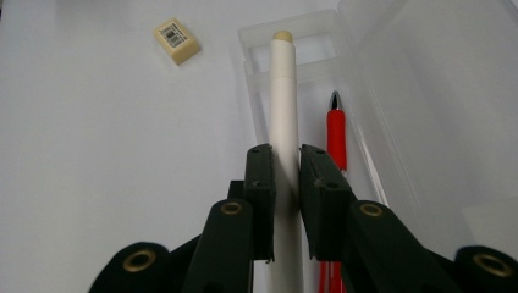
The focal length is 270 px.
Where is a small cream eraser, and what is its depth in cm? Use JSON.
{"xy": [177, 40], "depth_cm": 19.9}
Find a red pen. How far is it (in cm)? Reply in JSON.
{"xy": [335, 137], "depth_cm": 15.8}
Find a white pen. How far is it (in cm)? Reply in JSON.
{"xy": [284, 92], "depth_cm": 9.7}
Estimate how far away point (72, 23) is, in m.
0.239
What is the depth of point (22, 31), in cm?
24.2
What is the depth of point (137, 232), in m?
0.163
